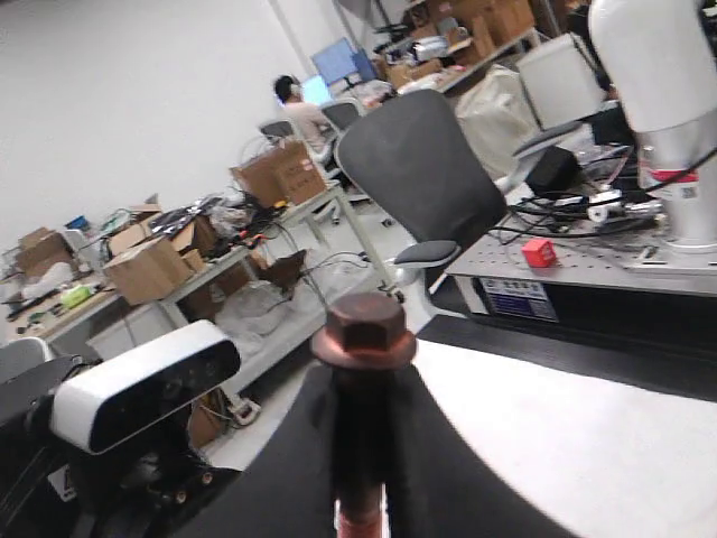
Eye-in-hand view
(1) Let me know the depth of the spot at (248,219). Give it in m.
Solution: That's 2.21 metres.
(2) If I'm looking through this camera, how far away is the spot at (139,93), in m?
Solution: Around 3.36 metres.
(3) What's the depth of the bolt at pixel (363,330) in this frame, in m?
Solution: Its depth is about 0.10 metres.
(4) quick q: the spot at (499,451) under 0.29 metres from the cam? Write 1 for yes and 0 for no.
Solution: 0
